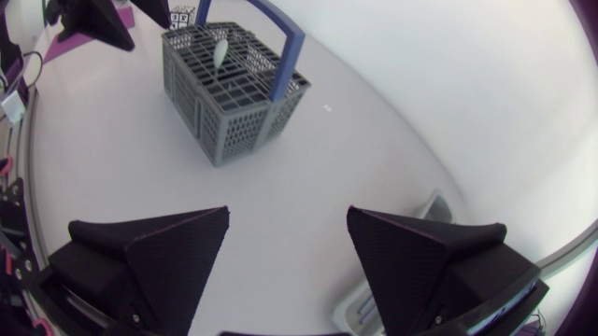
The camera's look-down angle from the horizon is 52°.
